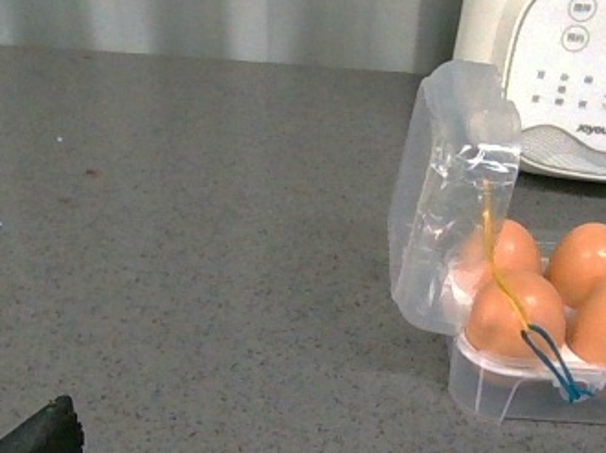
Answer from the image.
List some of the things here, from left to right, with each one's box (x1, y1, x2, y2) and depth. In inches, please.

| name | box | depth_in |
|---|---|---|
| brown egg | [454, 218, 542, 293] | 13.6 |
| brown egg | [465, 270, 566, 358] | 12.2 |

